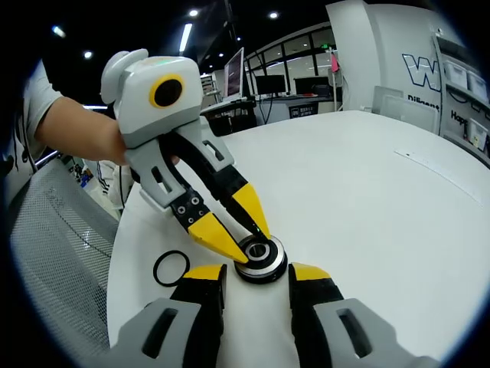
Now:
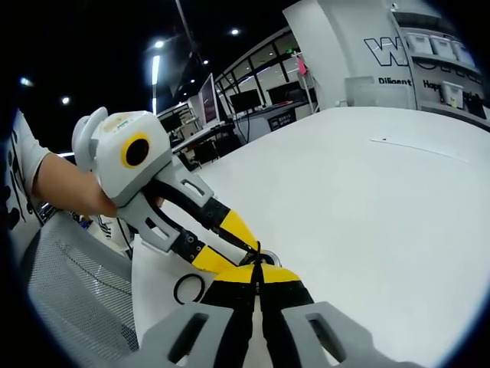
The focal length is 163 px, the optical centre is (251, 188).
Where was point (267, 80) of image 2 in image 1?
[296, 70]
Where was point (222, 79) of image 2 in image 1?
[251, 58]
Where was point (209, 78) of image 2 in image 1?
[239, 52]
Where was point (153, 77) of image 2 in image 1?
[181, 43]
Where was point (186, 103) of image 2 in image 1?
[210, 76]
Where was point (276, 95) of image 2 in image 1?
[302, 86]
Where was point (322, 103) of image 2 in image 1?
[347, 104]
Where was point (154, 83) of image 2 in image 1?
[181, 50]
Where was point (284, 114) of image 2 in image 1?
[306, 106]
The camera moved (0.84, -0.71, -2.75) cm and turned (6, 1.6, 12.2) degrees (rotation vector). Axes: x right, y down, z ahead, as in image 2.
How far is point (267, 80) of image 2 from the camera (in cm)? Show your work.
In image 1: (296, 70)
Lens distortion: too large to triangulate
Estimated depth ≈ 330.1 cm
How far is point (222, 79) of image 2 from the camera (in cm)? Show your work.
In image 1: (251, 58)
Lens distortion: too large to triangulate
Estimated depth ≈ 404.3 cm
